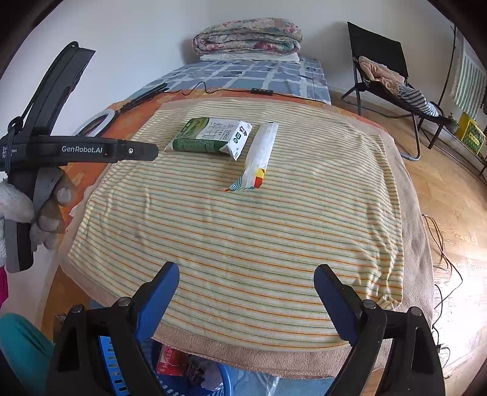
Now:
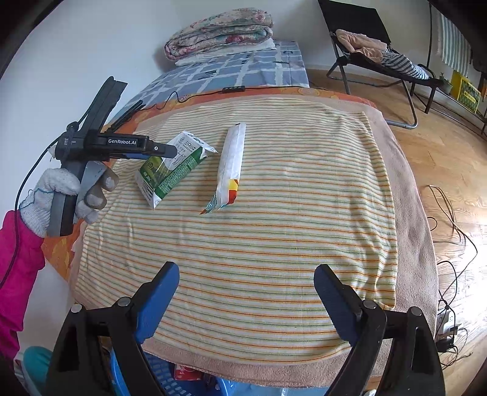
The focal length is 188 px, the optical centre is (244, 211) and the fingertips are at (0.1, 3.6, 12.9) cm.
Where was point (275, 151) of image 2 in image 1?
[303, 152]
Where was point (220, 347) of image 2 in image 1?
[242, 332]
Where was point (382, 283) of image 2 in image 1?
[392, 279]
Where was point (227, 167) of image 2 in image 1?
[257, 156]
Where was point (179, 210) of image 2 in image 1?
[206, 188]
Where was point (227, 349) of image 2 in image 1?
[249, 335]
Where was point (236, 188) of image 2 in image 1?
[262, 176]
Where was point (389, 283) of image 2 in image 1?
[398, 280]
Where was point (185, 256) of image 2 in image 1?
[212, 233]
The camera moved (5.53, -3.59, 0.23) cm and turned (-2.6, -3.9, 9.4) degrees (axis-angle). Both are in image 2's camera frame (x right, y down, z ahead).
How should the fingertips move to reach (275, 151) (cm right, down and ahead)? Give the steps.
In image 1: (303, 152)
Lens distortion: too large to triangulate
Depth: about 28.8 cm
Right of the camera: about 4.8 cm
Down from the camera: about -9.7 cm
Offset = (right, down, depth) - fingertips = (4.8, -9.7, 28.8) - (0.1, 3.6, 12.9) = (4.7, -13.3, 15.9) cm
Would closing now pinch that exact spot? no
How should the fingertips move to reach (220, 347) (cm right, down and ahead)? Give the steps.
In image 1: (242, 332)
Lens distortion: too large to triangulate
Depth: about 16.8 cm
Right of the camera: about -2.7 cm
Down from the camera: about 15.1 cm
Offset = (right, down, depth) - fingertips = (-2.7, 15.1, 16.8) - (0.1, 3.6, 12.9) = (-2.8, 11.5, 3.9) cm
Would closing now pinch that exact spot? no
